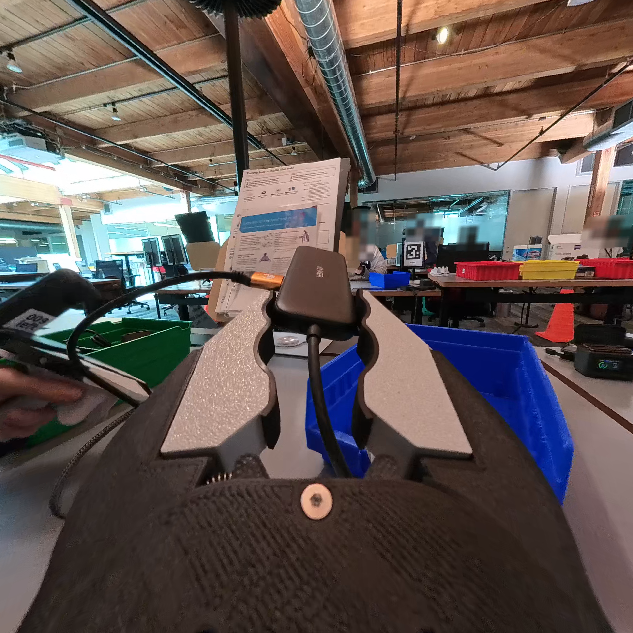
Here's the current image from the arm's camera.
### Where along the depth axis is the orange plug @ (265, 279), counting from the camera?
15.1 centimetres.

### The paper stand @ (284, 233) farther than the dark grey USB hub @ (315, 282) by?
51.0 centimetres.

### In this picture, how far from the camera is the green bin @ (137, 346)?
45.4 centimetres.

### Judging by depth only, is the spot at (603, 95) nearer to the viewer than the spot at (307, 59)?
No.

